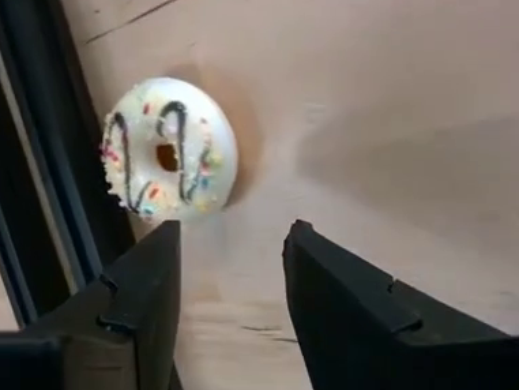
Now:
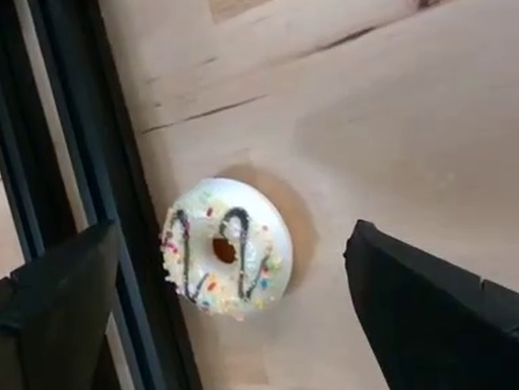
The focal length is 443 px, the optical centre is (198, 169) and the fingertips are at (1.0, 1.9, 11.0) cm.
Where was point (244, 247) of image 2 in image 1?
[182, 144]
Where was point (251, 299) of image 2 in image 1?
[192, 200]
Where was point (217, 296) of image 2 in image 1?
[159, 203]
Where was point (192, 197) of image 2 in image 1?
[130, 97]
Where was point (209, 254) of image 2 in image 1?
[150, 160]
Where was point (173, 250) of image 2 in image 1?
[113, 158]
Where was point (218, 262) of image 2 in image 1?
[159, 166]
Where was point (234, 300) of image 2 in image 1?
[176, 204]
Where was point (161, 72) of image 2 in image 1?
out of view
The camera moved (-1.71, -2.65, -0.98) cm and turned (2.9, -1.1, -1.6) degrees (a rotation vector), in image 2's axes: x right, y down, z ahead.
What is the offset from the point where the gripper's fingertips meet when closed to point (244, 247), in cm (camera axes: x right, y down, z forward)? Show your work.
In image 1: (182, 144)
Lens distortion: small
With the camera's turn undone = (182, 144) rotated by (-2.9, 1.1, 1.6) degrees = (191, 166)
Shift in y = 166 − 247 = -81 px
Pixels from centre = 166 − 169 = -3 px
Depth = (focal length × move down − pixels from centre × move ahead) ÷ shift = (443 × (-2.65) − (-3) × (-0.98)) ÷ (-81) = (-1173.95 − 2.94) ÷ (-81) = -1176.89 ÷ (-81) = 14.5 cm
Right of the camera = (x − centre x) × depth ÷ focal length = (244 − 198) × 14.5 ÷ 443 = 1.5 cm
Down from the camera = (y − centre y) × depth ÷ focal length = (247 − 169) × 14.5 ÷ 443 = 2.6 cm
From the fingertips = (right, down, depth) − fingertips = (1.5, 2.6, 14.5) − (1.0, 1.9, 11.0) = (0.5, 0.7, 3.5) cm
Is that point where the fingertips would close? no
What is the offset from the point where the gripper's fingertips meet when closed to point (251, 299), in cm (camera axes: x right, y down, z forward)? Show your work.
In image 1: (192, 200)
Lens distortion: small
With the camera's turn undone = (192, 200) rotated by (-2.9, 1.1, 1.6) degrees = (199, 223)
Shift in y = 223 − 299 = -76 px
Pixels from centre = 223 − 169 = 54 px
Depth = (focal length × move down − pixels from centre × move ahead) ÷ shift = (443 × (-2.65) − 54 × (-0.98)) ÷ (-76) = (-1173.95 − (-52.92)) ÷ (-76) = -1121.03 ÷ (-76) = 14.8 cm
Right of the camera = (x − centre x) × depth ÷ focal length = (251 − 198) × 14.8 ÷ 443 = 1.8 cm
Down from the camera = (y − centre y) × depth ÷ focal length = (299 − 169) × 14.8 ÷ 443 = 4.3 cm
From the fingertips = (right, down, depth) − fingertips = (1.8, 4.3, 14.8) − (1.0, 1.9, 11.0) = (0.8, 2.4, 3.8) cm
Is that point where the fingertips would close? no
